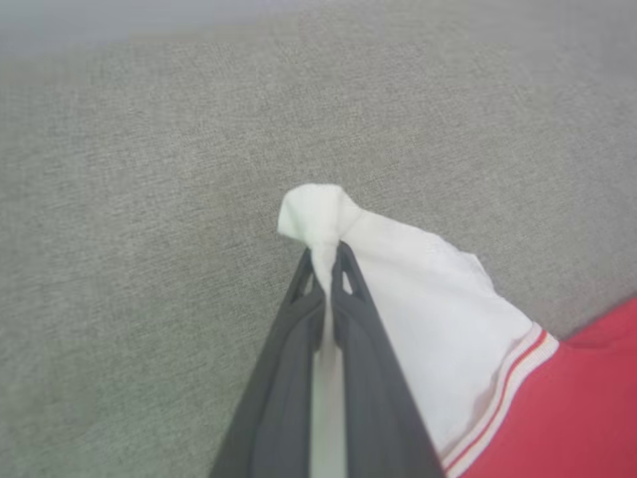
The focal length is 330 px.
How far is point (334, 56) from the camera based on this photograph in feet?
0.675

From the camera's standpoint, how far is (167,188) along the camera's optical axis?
167mm

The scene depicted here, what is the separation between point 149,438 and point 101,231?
94 mm

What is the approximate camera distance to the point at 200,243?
16.1 centimetres

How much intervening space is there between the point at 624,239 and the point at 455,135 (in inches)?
5.19

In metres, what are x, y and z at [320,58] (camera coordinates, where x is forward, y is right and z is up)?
(0.204, 0.001, 0.117)

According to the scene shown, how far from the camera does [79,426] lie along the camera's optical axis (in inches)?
5.40

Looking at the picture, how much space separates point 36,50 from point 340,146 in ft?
0.606

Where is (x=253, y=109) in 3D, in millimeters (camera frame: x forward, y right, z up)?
(187, -37, 75)

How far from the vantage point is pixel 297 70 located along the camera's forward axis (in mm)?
199

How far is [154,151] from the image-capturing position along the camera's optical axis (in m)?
0.173

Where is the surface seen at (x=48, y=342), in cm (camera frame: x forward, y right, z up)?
(14.3, -11.5, -4.4)

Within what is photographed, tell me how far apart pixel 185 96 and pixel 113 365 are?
141 mm

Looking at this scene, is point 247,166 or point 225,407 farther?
point 247,166

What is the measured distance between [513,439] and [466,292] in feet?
0.237

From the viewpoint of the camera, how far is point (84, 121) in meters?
0.174

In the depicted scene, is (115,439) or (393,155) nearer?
(115,439)

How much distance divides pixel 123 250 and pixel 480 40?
10.72 inches

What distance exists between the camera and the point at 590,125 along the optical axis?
0.714ft

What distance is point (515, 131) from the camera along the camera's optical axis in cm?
20.5
